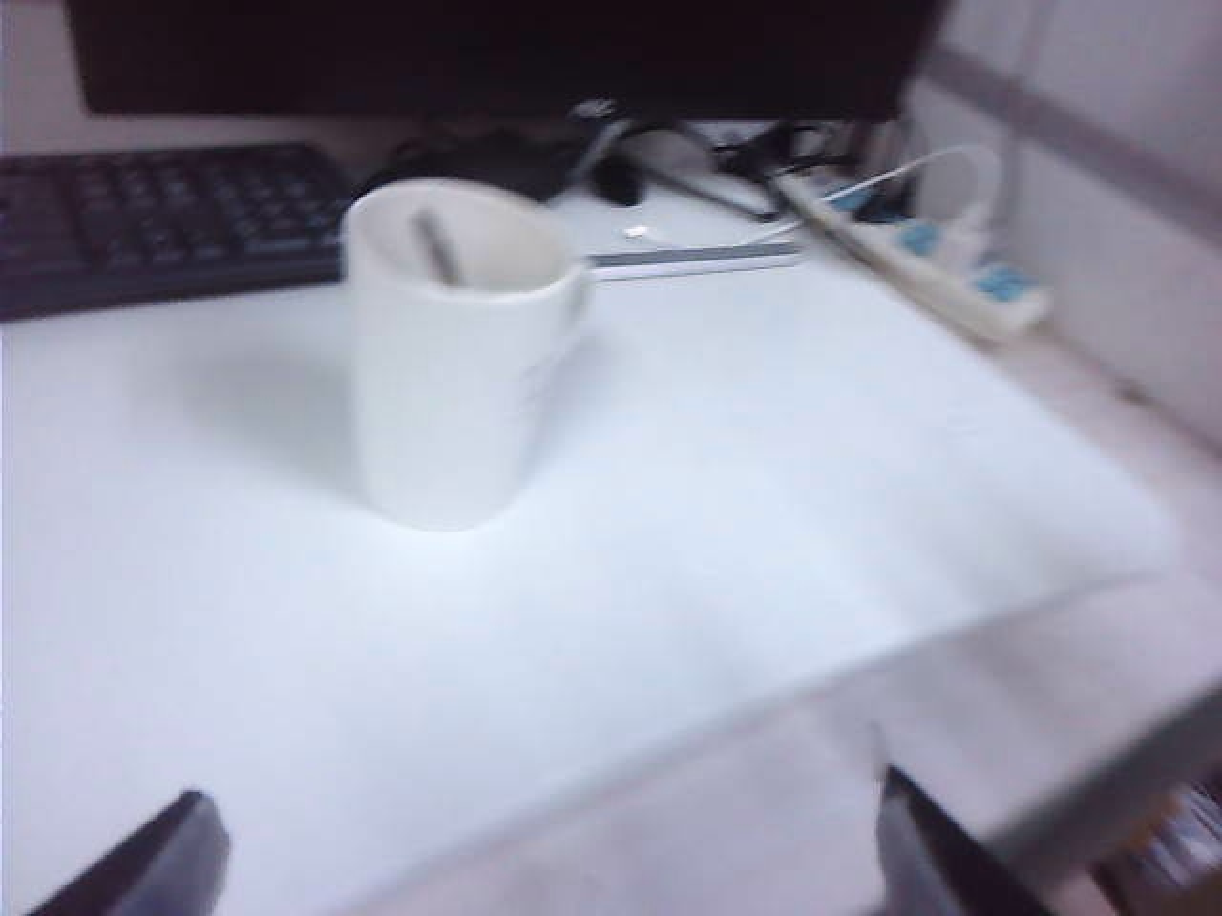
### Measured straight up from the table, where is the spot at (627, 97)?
9.5 cm

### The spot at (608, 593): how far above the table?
0.0 cm

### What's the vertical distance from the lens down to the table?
27.7 cm

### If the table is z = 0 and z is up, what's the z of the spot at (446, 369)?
8.7 cm

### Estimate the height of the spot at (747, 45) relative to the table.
13.3 cm

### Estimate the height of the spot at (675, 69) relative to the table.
11.5 cm

